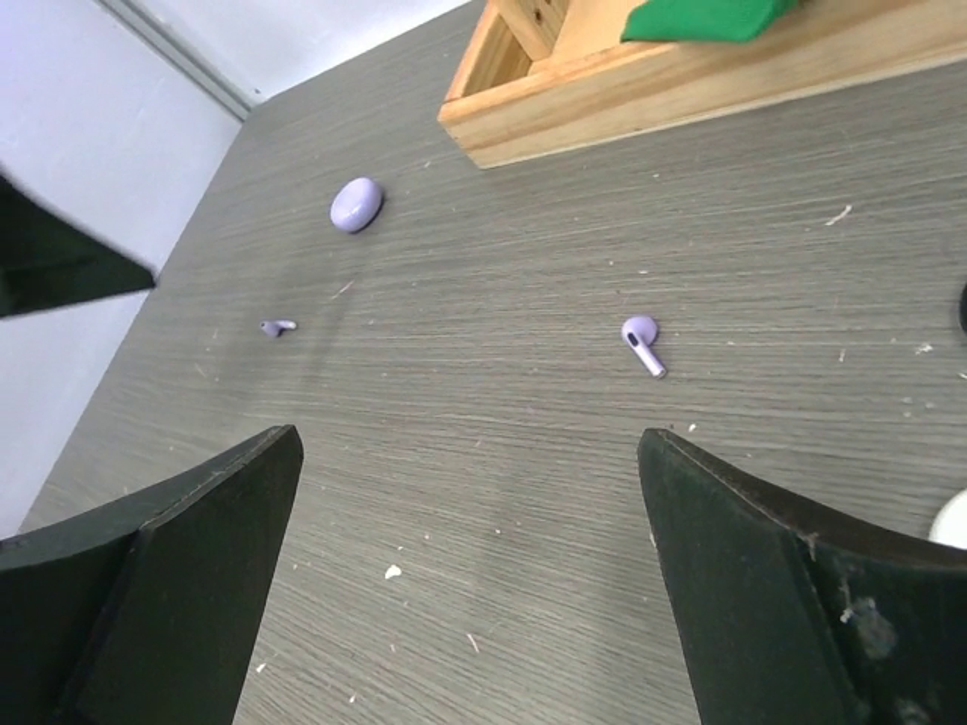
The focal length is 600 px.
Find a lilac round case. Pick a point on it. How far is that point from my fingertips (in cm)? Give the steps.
Where the fingertips would meet: at (466, 440), depth ~ 14.9 cm
Lilac round case: at (357, 204), depth ~ 48.2 cm
Ahead = object depth - fingertip depth = 48.2 - 14.9 = 33.3 cm
Right of the fingertips ~ -9.4 cm
Down from the fingertips ~ -15.2 cm
Straight-line distance = sqrt(ahead**2 + right**2 + down**2) = sqrt(33.3**2 + (-9.4)**2 + (-15.2)**2) = 37.8 cm
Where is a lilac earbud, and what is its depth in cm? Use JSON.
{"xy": [639, 331], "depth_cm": 27.6}
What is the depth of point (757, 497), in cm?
9.6
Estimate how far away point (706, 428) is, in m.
0.247
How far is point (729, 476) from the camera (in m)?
0.108
